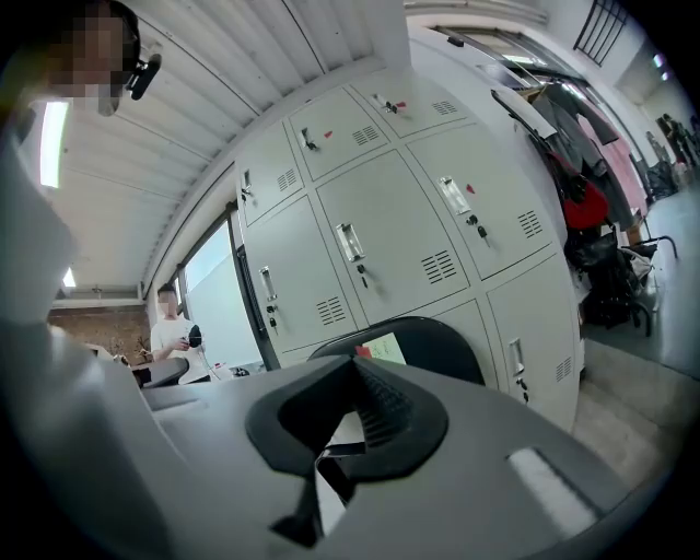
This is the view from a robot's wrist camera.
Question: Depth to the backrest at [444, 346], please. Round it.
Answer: 31 centimeters from the camera.

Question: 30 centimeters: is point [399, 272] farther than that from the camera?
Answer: yes

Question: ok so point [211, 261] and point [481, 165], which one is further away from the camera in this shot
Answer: Point [211, 261] is farther.

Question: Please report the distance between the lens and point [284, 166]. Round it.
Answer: 49 centimeters, roughly.

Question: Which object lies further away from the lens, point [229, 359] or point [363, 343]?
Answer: Point [229, 359] sits farther back.

